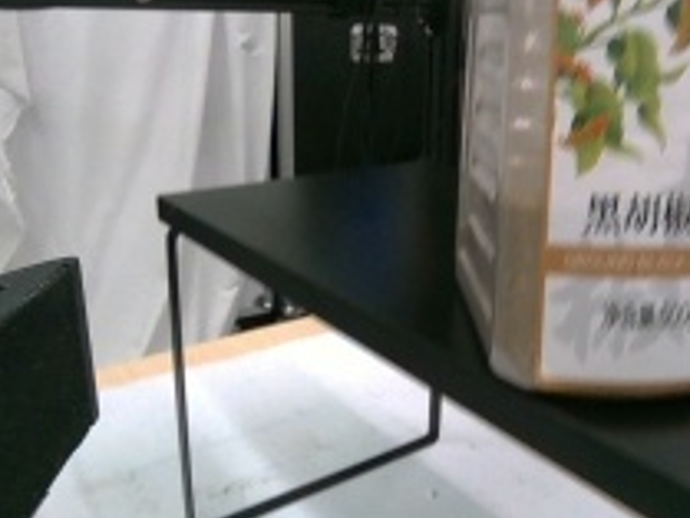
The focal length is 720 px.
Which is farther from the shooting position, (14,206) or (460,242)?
(14,206)

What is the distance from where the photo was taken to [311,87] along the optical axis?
206.9 centimetres

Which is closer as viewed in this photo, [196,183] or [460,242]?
[460,242]

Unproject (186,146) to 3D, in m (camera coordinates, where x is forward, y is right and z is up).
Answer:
(1.903, -0.416, 0.297)

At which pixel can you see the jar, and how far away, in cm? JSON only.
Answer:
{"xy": [622, 123], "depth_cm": 16.8}

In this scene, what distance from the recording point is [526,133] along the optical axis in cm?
17.7

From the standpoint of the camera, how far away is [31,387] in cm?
8.3

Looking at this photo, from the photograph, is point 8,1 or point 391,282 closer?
point 391,282

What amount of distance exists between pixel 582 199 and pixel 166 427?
48.1 cm

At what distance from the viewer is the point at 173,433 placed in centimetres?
57.7

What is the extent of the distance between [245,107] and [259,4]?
703 mm

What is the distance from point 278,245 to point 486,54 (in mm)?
141

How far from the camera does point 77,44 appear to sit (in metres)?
1.75

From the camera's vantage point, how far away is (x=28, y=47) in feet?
5.58

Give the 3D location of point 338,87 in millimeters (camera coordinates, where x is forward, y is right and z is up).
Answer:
(2111, -18, 508)

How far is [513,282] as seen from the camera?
0.19 meters

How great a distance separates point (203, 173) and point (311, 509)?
158.1 cm

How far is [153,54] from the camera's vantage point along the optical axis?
1.84m
